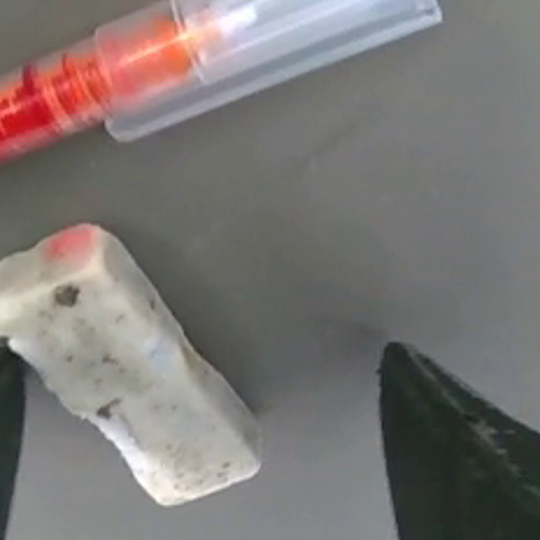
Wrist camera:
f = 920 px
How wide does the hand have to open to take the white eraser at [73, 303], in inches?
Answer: 0.8 in
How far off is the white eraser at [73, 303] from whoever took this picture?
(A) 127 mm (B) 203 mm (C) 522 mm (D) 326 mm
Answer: A
